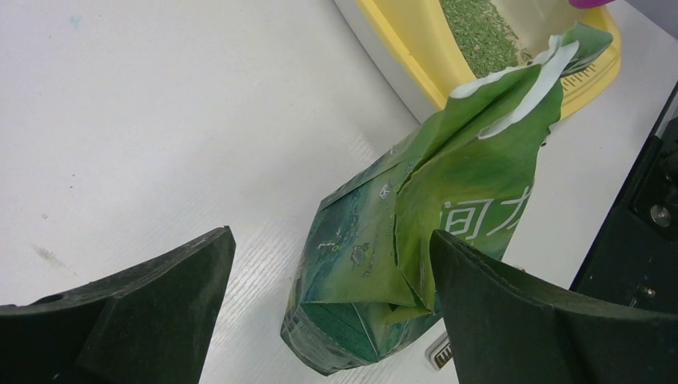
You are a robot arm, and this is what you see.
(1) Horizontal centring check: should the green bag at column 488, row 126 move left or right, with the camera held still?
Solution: left
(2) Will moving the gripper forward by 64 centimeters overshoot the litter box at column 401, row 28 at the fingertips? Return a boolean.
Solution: true
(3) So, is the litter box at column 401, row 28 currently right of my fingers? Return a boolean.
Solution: true
